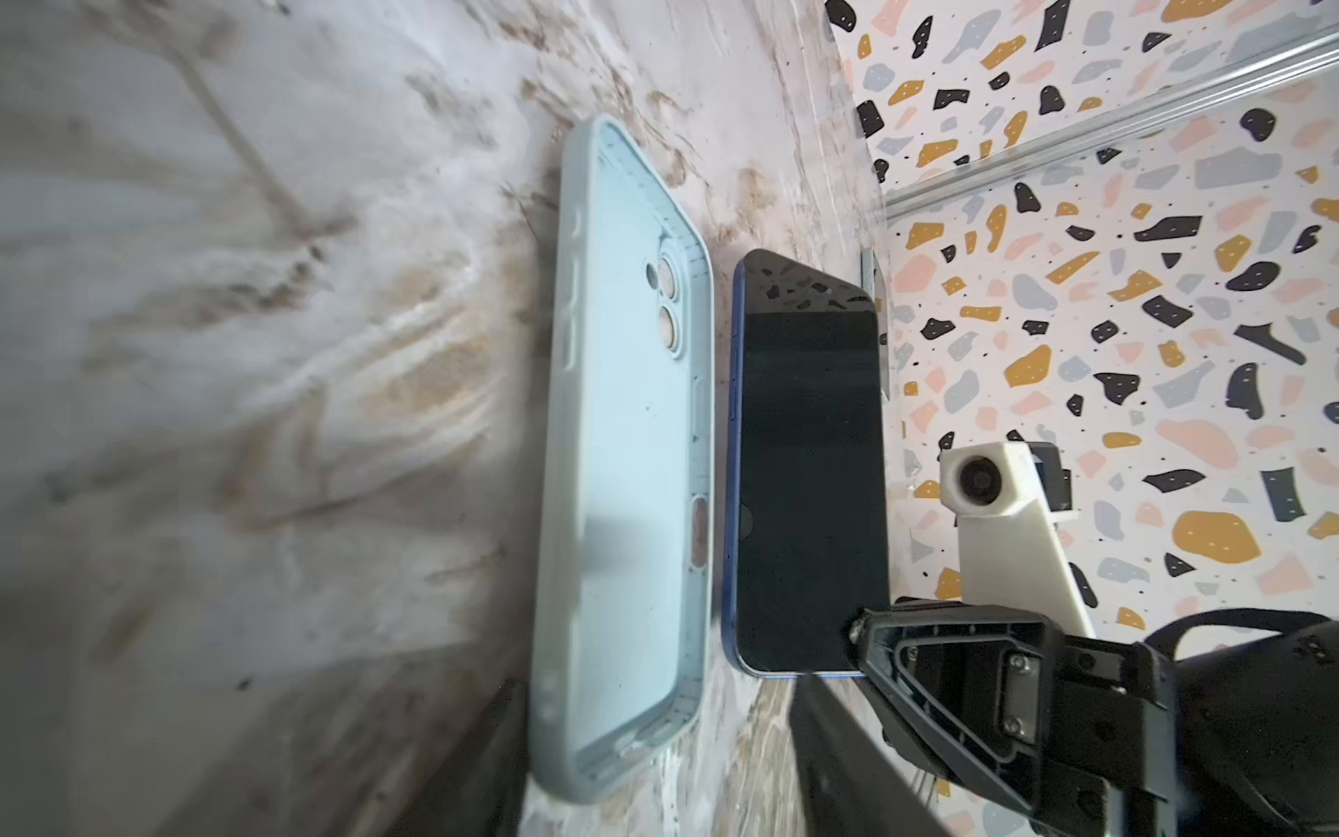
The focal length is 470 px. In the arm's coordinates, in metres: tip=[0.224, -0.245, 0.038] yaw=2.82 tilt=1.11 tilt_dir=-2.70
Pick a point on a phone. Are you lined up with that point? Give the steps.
Phone: at (803, 469)
Spot straight below the gripper: (584, 697)
Gap right in the picture ~ 0.086 m
Gap up in the picture ~ 0.056 m
Picture right, in the arm's axes = (cos(yaw), sin(yaw)) = (cos(2.82), sin(2.82)) = (-0.949, 0.316)
Picture up, in the arm's axes = (-sin(yaw), cos(yaw)) = (-0.316, -0.949)
Move = gap right * picture right + gap up * picture up = 0.086 * (-0.949, 0.316) + 0.056 * (-0.316, -0.949) = (-0.099, -0.026) m
Goal = tip + move = (0.224, -0.245) + (-0.099, -0.026) = (0.125, -0.271) m
Length of the move = sqrt((-0.099)**2 + (-0.026)**2) = 0.102 m
Lined up (within 0.02 m)? 0.102 >= 0.02, so no
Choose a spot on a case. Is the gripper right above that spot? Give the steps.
Case: at (623, 436)
Spot straight below the gripper: (584, 697)
Gap right in the picture ~ 0.013 m
Gap up in the picture ~ 0.058 m
Picture right, in the arm's axes = (cos(yaw), sin(yaw)) = (cos(2.82), sin(2.82)) = (-0.949, 0.316)
Picture up, in the arm's axes = (-sin(yaw), cos(yaw)) = (-0.316, -0.949)
Move = gap right * picture right + gap up * picture up = 0.013 * (-0.949, 0.316) + 0.058 * (-0.316, -0.949) = (-0.031, -0.051) m
Goal = tip + move = (0.224, -0.245) + (-0.031, -0.051) = (0.193, -0.296) m
Length of the move = sqrt((-0.031)**2 + (-0.051)**2) = 0.060 m
Lined up (within 0.02 m)? 0.060 >= 0.02, so no
